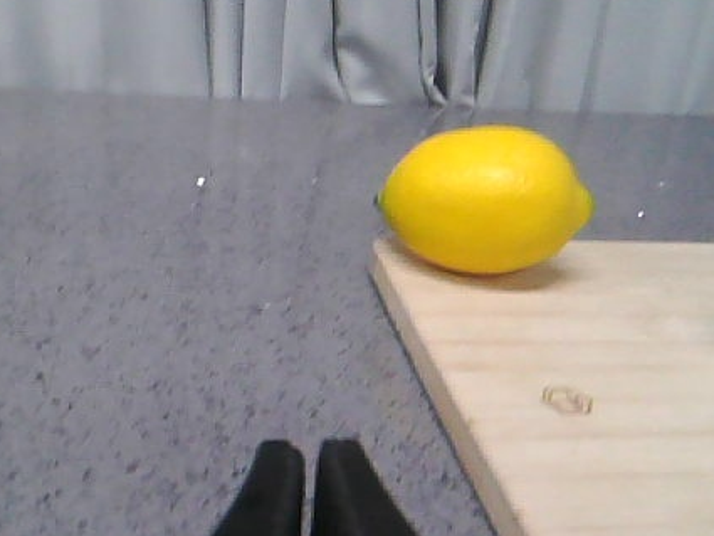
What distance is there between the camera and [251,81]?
0.682 meters

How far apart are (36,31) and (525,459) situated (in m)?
0.540

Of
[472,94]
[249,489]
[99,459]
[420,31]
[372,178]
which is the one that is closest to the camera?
[249,489]

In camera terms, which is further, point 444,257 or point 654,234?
point 654,234

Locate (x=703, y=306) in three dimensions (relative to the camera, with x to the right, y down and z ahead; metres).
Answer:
(0.153, 0.017, 0.378)

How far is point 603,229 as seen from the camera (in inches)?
19.65

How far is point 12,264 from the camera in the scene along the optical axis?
1.239ft

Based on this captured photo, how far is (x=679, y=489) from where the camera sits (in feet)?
0.846

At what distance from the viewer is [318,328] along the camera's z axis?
1.166ft

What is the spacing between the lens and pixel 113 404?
0.292m

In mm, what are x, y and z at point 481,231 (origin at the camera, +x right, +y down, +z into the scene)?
(51, -15, 344)

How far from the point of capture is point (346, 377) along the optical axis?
32.5 centimetres

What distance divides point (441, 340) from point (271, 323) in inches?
3.04

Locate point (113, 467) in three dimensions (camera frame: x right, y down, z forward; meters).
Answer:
(-0.078, 0.064, 0.262)

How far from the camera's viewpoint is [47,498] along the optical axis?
0.247 meters

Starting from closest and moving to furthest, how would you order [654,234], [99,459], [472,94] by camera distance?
[99,459]
[654,234]
[472,94]

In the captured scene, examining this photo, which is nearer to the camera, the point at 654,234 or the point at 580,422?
the point at 580,422

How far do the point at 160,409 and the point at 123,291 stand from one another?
3.59 inches

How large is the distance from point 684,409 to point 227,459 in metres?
0.160

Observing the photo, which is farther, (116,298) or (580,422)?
(116,298)

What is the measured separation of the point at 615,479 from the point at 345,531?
0.191 meters

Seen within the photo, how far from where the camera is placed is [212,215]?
0.455 meters

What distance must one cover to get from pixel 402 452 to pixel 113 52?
47.8 cm
